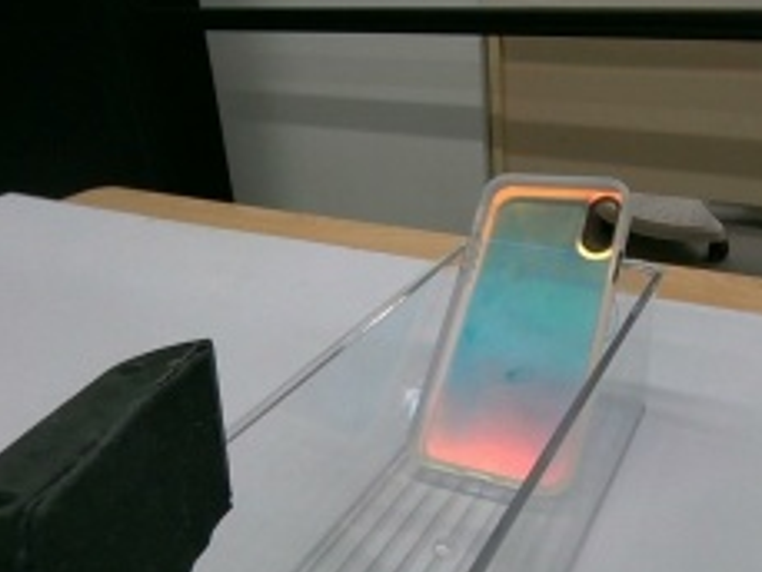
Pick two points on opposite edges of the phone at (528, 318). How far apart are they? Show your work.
True span ≈ 14.4 cm
Edge pixels: (485, 477), (567, 179)
Span in pixels = √((567 − 485)² + (477 − 179)²) = 309 px
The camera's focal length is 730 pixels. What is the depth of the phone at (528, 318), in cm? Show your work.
Depth = focal length × true span / span in pixels = 730 × 14.4 / 309 = 34.0 cm
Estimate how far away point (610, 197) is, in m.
0.335
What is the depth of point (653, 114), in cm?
142.1
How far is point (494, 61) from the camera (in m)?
1.504
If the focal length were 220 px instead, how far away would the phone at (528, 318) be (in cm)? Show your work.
Depth = focal length × true span / span in pixels = 220 × 14.4 / 309 = 10.3 cm
